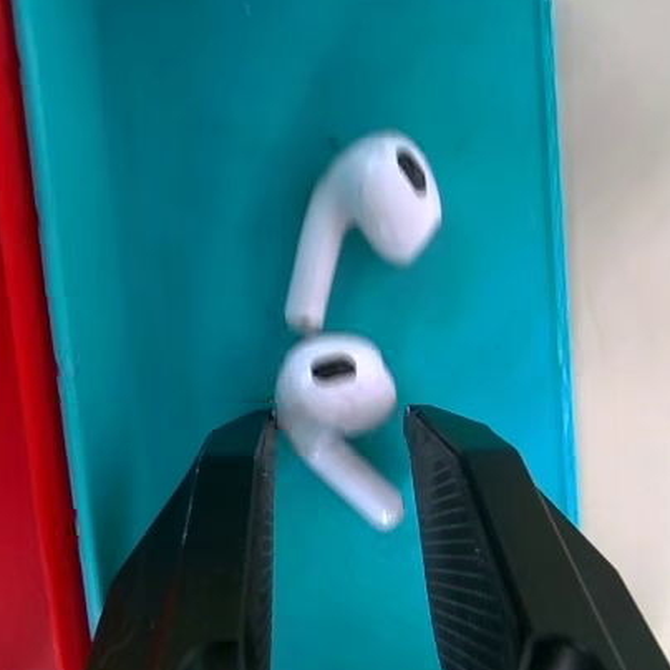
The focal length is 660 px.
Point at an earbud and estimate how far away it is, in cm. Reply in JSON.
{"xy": [378, 189], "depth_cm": 9.7}
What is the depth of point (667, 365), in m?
0.131
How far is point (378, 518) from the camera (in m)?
0.107
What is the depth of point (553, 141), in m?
0.112
